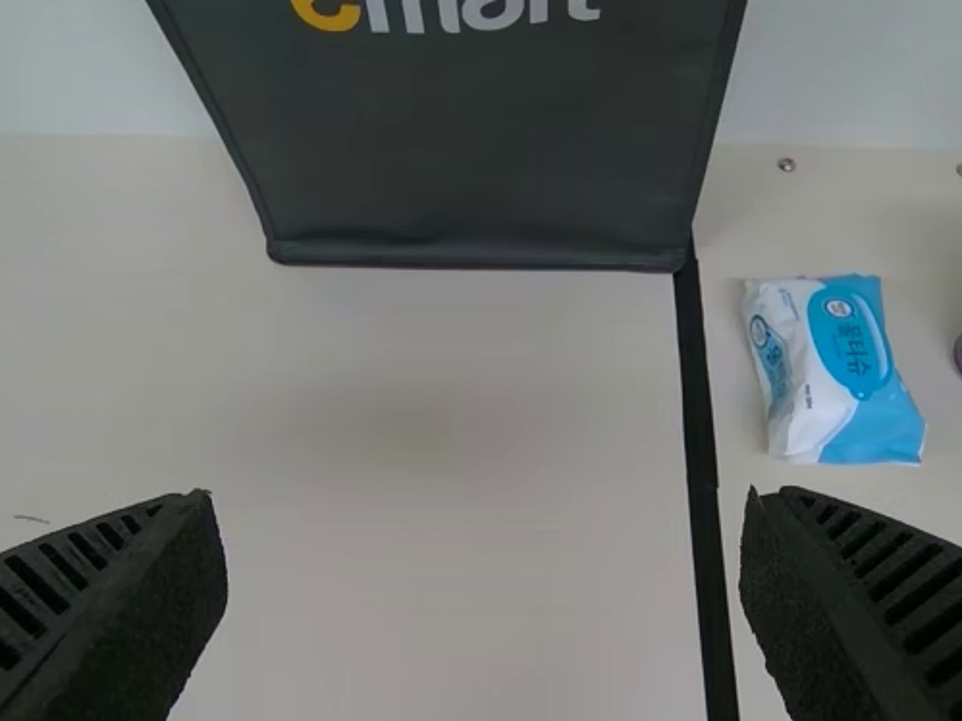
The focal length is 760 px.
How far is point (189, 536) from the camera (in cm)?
10.3
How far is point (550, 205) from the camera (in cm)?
49.6
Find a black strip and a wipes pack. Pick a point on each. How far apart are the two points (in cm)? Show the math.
Black strip: pixel (693, 346), depth ≈ 51.6 cm
Wipes pack: pixel (841, 405), depth ≈ 43.7 cm
Difference in the image plane ≈ 8.4 cm
Depth difference = 51.6 - 43.7 = 7.9 cm
Straight-line distance = sqrt(difference in the image plane^2 + depth difference^2) = sqrt(8.4^2 + 7.9^2) = 11.5 cm
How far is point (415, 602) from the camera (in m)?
0.44
